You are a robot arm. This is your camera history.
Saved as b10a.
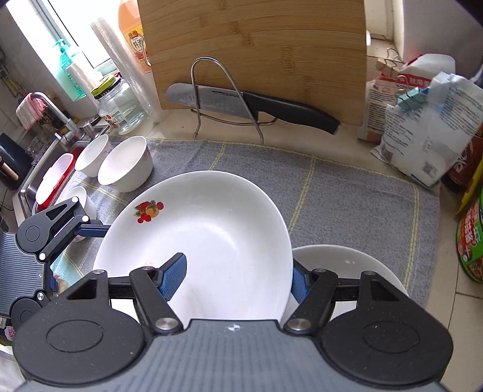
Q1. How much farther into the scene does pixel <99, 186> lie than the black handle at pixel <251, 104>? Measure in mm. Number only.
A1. 151

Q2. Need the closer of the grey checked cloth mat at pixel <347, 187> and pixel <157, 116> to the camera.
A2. grey checked cloth mat at pixel <347, 187>

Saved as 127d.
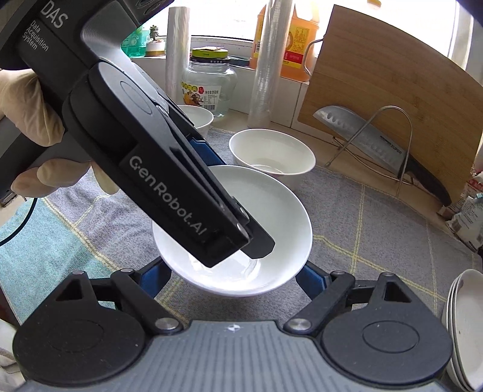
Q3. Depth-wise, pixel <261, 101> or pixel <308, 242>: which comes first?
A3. pixel <308, 242>

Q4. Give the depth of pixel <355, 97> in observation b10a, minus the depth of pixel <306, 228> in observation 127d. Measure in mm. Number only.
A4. 66

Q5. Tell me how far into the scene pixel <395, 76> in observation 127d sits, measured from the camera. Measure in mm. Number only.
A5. 257

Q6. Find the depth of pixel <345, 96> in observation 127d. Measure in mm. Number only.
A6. 311

